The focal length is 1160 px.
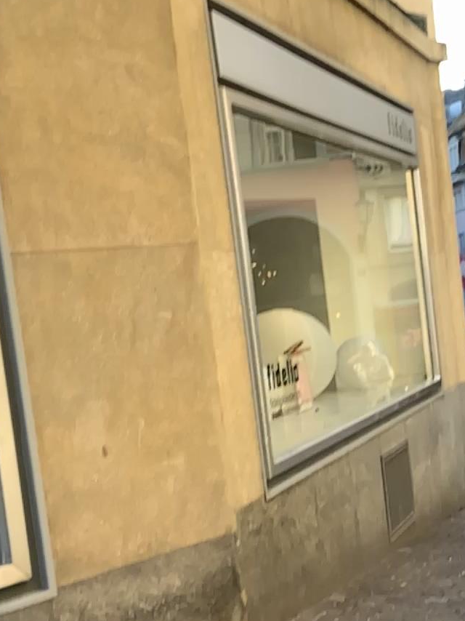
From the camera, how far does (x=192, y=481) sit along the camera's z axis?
4.65 metres

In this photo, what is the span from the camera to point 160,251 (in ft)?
15.2

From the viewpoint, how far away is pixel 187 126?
4.79 m

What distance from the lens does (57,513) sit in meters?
4.18

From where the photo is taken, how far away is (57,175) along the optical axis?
428 centimetres

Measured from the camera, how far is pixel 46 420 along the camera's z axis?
13.7 feet

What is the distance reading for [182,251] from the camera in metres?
4.71

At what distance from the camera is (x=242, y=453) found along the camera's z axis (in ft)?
15.9

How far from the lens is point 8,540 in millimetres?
4100
